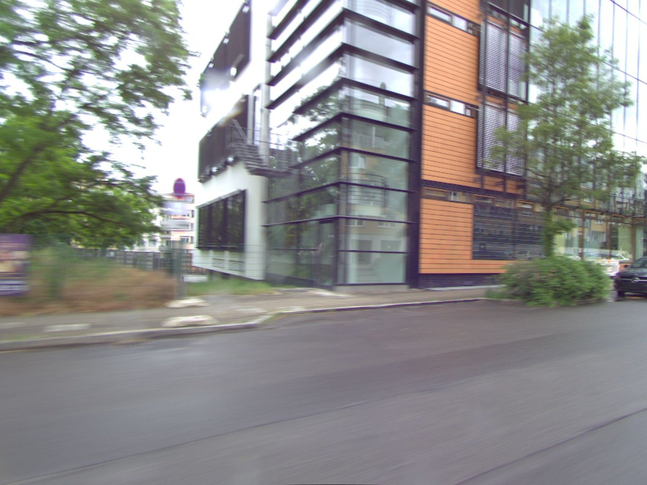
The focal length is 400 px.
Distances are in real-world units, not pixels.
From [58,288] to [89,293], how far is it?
69cm

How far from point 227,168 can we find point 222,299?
14.1 metres

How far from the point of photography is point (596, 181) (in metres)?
12.3

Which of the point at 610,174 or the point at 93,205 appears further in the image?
the point at 93,205

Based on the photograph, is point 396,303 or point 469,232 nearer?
point 396,303

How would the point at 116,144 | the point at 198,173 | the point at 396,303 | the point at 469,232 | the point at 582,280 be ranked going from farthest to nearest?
1. the point at 198,173
2. the point at 116,144
3. the point at 469,232
4. the point at 582,280
5. the point at 396,303

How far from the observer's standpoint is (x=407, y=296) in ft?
39.4

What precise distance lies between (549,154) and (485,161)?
1.89 m

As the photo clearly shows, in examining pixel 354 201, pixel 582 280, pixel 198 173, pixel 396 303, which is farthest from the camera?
pixel 198 173

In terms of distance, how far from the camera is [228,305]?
1000 centimetres

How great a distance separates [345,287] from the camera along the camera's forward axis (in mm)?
12915

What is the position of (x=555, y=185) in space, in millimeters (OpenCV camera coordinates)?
(7383, -1732, 12466)

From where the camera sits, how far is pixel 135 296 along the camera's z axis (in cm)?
930

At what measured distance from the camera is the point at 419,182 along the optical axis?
14510 millimetres

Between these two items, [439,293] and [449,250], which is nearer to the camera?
[439,293]

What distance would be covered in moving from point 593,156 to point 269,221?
12930 mm

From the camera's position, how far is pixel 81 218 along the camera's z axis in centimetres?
2001

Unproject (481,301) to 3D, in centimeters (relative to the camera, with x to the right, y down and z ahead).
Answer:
(478, 173, 1192)

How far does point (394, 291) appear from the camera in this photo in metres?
13.5

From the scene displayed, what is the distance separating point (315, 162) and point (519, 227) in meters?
9.41

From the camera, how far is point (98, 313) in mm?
8599

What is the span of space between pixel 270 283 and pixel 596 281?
33.9ft

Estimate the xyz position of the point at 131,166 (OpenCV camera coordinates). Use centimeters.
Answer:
(-943, -358, 1988)
